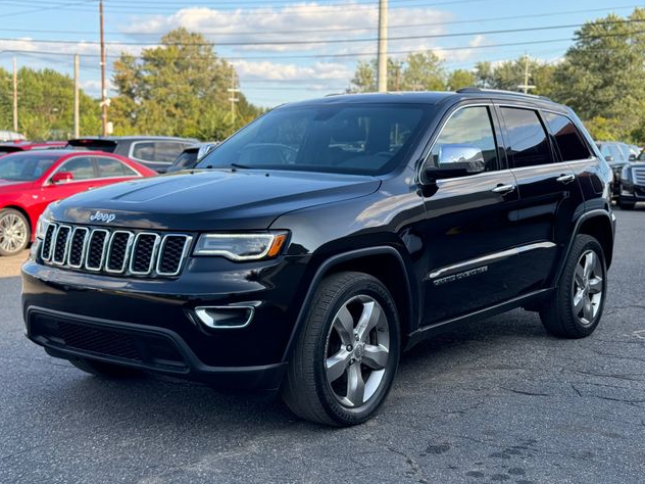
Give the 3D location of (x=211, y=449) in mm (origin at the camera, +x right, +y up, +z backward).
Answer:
(-540, -1013, -3964)

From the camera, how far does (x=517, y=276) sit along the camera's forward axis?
18.0 feet

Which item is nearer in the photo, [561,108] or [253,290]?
[253,290]

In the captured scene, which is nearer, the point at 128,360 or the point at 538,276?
the point at 128,360

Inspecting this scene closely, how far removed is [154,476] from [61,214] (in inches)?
58.9

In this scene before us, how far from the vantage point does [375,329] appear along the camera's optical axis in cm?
439

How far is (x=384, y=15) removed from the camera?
2632 centimetres

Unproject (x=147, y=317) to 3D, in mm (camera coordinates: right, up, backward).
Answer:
(-809, -347, -3755)

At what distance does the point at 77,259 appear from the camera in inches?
162

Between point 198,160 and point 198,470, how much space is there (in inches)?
101

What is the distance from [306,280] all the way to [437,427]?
113 centimetres

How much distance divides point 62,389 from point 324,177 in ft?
6.77

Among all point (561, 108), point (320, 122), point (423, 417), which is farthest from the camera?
point (561, 108)

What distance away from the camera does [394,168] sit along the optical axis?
15.2 feet

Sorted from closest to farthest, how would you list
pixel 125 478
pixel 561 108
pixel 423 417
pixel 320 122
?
pixel 125 478 < pixel 423 417 < pixel 320 122 < pixel 561 108

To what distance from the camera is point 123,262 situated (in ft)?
12.7

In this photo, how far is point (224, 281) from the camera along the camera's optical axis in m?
3.68

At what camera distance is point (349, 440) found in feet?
13.4

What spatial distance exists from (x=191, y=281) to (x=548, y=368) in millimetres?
2876

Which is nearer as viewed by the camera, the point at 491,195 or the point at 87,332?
the point at 87,332

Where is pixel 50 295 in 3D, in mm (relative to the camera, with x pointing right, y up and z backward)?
(-1381, -272, -4123)

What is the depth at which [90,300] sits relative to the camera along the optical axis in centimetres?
391

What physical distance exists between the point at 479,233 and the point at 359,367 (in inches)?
50.3
